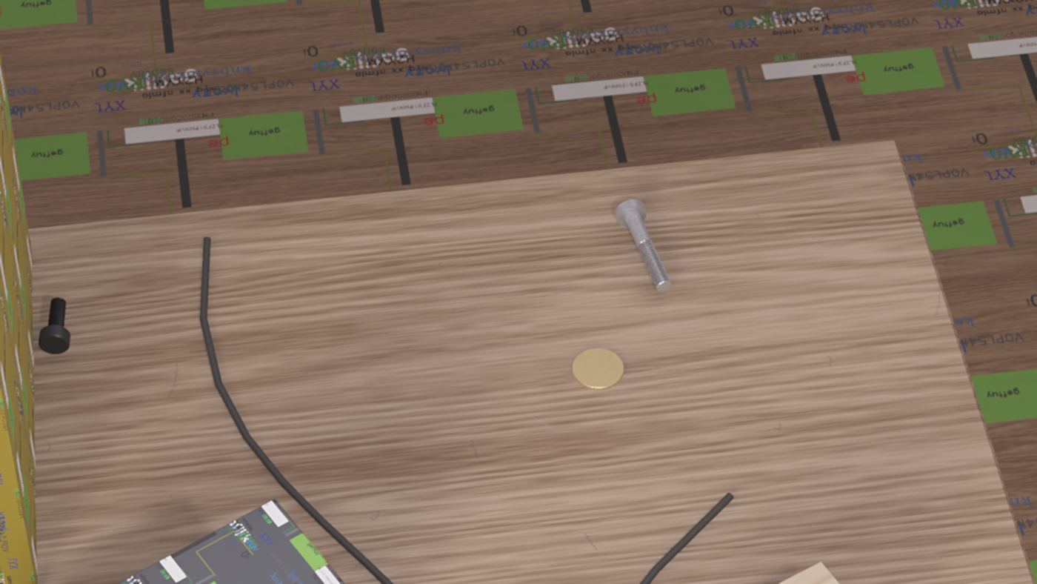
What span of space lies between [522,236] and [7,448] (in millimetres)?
334

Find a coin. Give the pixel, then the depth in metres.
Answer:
(598, 369), 1.545 metres

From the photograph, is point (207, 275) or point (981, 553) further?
point (207, 275)

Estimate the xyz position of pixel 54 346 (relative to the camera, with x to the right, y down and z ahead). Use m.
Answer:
(-0.225, 0.026, 1.546)

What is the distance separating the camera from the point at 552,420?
1.527 m

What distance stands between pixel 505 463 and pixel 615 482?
0.053 metres

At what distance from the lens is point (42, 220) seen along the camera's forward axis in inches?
103.75

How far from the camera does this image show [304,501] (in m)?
1.489

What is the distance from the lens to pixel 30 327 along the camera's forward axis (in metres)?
1.546

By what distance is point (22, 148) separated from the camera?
2689 mm

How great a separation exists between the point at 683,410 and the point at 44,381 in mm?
309

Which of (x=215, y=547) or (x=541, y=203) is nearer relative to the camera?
(x=215, y=547)

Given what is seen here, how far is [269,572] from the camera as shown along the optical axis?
4.429 feet

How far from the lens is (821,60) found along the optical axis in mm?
2767

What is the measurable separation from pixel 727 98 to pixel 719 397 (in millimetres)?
1220

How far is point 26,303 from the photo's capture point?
5.018ft

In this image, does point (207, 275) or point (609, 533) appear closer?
point (609, 533)

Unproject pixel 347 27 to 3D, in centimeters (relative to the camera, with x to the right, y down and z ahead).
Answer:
(-15.0, -23.2, 278.9)
